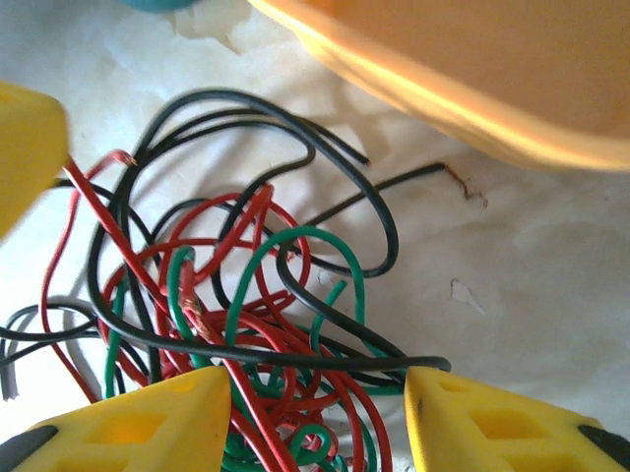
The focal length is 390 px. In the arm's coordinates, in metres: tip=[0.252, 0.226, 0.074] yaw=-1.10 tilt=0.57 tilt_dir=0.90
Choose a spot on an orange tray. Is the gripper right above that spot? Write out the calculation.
Orange tray: pixel (524, 79)
Going straight down, the gripper lands at: (324, 378)
Error right in the image ~ 0.063 m
Error up in the image ~ 0.095 m
Image right, in the arm's axes = (cos(yaw), sin(yaw)) = (cos(-1.10), sin(-1.10)) = (0.454, -0.891)
Image up, in the arm's axes = (-sin(yaw), cos(yaw)) = (0.891, 0.454)
Move = error right * image right + error up * image up = 0.063 * (0.454, -0.891) + 0.095 * (0.891, 0.454) = (0.113, -0.013) m
Goal = tip + move = (0.252, 0.226) + (0.113, -0.013) = (0.365, 0.213) m
Length of the move = sqrt(0.113**2 + (-0.013)**2) = 0.114 m
Lined up (within 0.02 m)? 0.114 >= 0.02, so no
